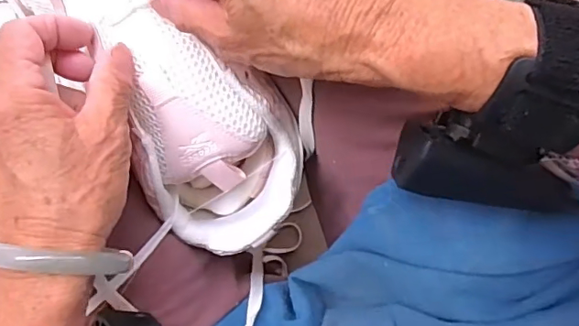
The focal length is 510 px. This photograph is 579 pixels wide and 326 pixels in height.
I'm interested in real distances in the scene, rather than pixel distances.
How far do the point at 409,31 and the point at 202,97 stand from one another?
112 mm

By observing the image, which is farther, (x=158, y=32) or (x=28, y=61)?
(x=158, y=32)

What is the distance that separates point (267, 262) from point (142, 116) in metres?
0.47

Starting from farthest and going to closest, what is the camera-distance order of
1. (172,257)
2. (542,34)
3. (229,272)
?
(229,272), (172,257), (542,34)

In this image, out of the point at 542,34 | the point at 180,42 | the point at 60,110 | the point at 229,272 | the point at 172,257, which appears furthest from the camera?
the point at 229,272

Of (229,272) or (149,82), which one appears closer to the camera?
(149,82)

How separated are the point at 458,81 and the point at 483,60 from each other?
11 mm

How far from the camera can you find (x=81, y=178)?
20.8cm

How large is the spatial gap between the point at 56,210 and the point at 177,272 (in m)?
0.11

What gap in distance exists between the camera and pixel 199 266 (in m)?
0.31

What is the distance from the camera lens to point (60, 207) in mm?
203

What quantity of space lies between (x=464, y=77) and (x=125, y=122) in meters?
0.14

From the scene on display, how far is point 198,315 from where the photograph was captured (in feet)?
1.01

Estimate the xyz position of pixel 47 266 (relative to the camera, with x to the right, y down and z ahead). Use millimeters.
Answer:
(-98, 42, 200)

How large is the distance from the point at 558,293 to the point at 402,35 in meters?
0.18

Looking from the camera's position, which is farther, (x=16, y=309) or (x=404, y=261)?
(x=404, y=261)

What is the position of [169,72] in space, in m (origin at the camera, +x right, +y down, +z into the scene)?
(-0.063, -0.047, 0.259)

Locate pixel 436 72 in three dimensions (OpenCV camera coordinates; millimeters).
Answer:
(54, -34, 198)

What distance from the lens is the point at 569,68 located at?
0.615ft

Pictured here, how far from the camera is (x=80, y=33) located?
249 mm

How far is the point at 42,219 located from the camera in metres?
0.20

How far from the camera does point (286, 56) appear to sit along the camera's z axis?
0.684ft

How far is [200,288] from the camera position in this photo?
1.024 feet
